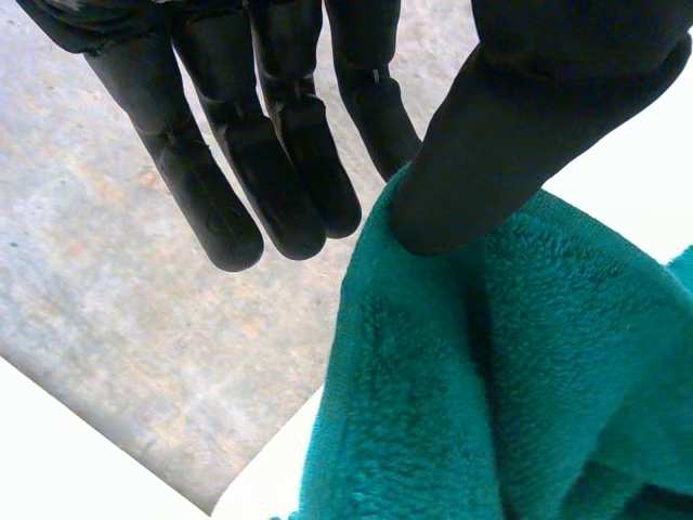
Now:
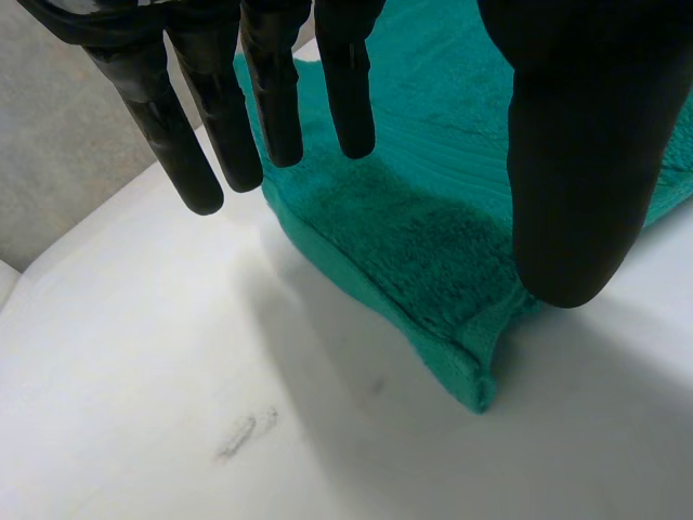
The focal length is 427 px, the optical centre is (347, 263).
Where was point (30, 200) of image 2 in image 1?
[216, 445]
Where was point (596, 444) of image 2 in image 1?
out of view
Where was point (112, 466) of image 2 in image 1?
out of view
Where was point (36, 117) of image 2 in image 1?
[222, 374]
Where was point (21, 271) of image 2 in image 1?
[207, 512]
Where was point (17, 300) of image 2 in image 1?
out of view
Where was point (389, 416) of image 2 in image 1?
out of view
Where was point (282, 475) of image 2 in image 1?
out of view
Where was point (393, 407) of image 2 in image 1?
out of view
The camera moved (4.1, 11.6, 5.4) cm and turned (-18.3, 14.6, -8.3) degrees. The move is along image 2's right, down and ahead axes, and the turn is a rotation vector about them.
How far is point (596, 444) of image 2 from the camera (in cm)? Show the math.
In image 1: out of view, so can't triangulate
Depth by eye ≈ 9.3 cm
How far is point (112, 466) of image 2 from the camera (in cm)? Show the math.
In image 1: out of view, so can't triangulate
Depth by eye ≈ 17.2 cm
